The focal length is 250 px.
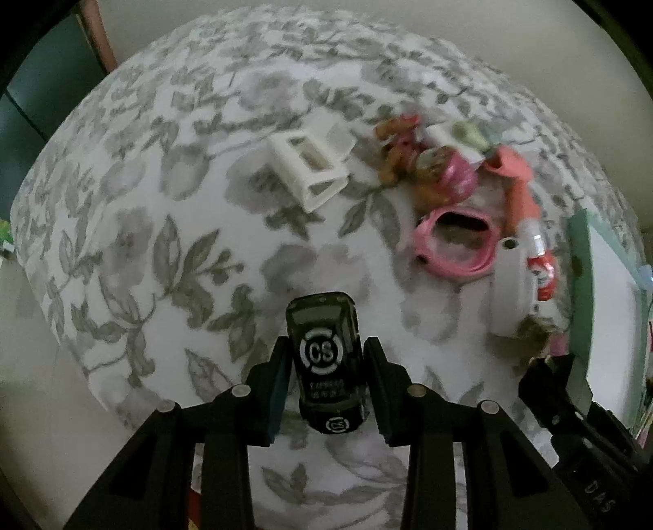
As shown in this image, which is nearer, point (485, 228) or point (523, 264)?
point (523, 264)

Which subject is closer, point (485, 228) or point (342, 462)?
point (342, 462)

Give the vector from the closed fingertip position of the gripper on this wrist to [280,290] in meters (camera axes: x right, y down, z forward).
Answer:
(-0.026, -0.029, 0.015)

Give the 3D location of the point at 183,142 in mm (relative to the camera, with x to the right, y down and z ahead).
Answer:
(-125, -121, 171)

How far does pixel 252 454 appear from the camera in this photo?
0.395 feet

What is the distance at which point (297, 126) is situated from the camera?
0.177 m

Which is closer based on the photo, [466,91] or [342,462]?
[342,462]

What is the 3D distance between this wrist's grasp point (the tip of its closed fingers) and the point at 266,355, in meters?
0.035

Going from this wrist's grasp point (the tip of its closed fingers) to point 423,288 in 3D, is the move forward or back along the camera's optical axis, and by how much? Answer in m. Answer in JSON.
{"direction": "forward", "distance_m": 0.020}

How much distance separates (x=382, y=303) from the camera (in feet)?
0.481

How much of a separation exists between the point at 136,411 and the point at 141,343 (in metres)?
0.051

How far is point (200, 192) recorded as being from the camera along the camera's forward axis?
159 millimetres

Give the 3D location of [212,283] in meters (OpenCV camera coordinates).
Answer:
(-0.070, 0.002, 0.145)

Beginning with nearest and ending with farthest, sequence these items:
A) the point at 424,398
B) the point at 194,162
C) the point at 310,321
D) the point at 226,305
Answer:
the point at 424,398 → the point at 310,321 → the point at 226,305 → the point at 194,162

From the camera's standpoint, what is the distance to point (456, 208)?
14.6cm

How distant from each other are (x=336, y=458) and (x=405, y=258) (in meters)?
0.133

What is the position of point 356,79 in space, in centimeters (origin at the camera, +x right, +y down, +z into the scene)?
(3.2, -20.7, 19.7)

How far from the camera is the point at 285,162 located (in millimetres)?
135

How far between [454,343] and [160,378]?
19.3cm

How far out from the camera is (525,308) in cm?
10.8

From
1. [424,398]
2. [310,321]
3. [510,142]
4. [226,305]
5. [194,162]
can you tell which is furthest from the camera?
[510,142]

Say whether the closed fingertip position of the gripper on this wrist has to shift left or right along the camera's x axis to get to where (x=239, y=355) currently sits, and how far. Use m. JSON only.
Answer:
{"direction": "left", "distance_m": 0.050}

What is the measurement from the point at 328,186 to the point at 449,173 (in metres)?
0.074

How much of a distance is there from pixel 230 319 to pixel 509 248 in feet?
0.567

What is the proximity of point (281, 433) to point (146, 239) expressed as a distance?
0.530 feet

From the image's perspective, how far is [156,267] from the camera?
0.145 metres

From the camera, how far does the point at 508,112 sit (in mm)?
210
